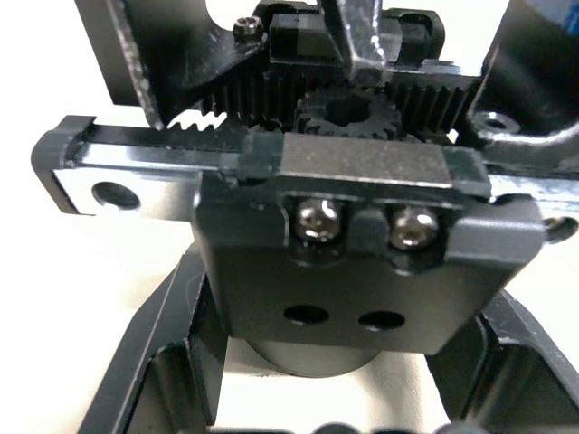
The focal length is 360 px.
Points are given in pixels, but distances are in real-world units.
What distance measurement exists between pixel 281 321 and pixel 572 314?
94 millimetres

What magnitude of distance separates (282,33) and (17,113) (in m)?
0.151

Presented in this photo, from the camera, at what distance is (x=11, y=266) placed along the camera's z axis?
10.5cm

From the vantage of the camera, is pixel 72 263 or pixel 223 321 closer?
pixel 223 321

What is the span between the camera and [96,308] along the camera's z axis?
3.81 inches

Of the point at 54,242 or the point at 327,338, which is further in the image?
the point at 54,242

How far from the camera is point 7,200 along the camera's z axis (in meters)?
0.121

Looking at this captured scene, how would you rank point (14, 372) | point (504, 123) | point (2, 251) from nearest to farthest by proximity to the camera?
point (504, 123) → point (14, 372) → point (2, 251)

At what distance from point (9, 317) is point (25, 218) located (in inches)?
1.43

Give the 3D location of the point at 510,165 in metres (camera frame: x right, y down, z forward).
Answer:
(0.031, -0.007, 0.050)

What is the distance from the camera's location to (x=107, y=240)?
0.364 ft

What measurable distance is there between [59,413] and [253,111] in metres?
0.082

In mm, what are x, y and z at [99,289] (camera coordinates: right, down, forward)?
(-54, 21, 100)

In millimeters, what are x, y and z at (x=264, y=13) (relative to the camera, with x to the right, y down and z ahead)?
(-5, -38, 65)

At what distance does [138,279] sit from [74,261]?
22 millimetres

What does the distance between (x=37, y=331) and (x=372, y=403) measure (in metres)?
0.088

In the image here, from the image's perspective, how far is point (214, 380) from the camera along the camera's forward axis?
0.218ft

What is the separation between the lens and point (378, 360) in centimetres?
9.0

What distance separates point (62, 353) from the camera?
89mm

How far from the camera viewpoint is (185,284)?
2.60 inches

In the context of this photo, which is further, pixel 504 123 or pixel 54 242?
pixel 54 242

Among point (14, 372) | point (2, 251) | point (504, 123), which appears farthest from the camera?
point (2, 251)

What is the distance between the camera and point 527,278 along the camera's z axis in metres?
0.104
